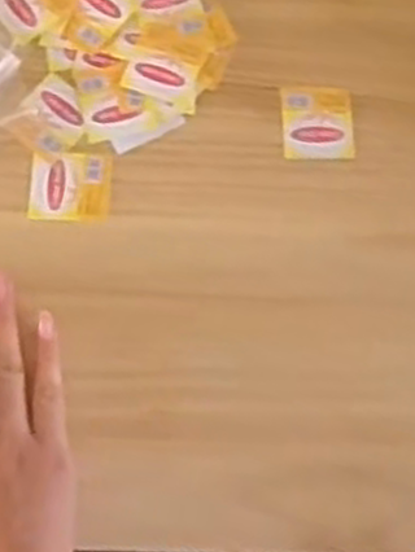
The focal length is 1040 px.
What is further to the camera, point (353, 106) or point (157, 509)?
point (353, 106)

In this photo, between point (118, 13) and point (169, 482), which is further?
point (118, 13)

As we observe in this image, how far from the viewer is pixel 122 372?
1.778 ft

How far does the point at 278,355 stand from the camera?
1.851 feet

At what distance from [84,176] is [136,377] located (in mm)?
113

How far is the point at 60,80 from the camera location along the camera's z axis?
574 millimetres

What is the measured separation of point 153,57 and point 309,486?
246 millimetres

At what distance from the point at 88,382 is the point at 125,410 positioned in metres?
0.023

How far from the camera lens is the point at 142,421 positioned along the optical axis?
537 mm

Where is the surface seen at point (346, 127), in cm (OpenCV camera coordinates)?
(7.8, -8.3, 58.5)

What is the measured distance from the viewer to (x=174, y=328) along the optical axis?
1.817ft

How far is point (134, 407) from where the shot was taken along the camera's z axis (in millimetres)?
538

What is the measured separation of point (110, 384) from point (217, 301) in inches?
2.85

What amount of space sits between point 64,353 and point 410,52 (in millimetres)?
266

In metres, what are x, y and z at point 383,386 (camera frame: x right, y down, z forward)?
(0.093, 0.058, 0.571)

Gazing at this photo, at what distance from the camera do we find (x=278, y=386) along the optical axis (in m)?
0.561

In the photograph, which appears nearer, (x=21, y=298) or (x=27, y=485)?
(x=27, y=485)

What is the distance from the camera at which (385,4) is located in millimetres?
614

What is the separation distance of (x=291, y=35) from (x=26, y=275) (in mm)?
207

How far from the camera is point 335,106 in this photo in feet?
1.919

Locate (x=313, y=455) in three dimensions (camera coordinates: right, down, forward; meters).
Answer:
(0.054, 0.091, 0.555)
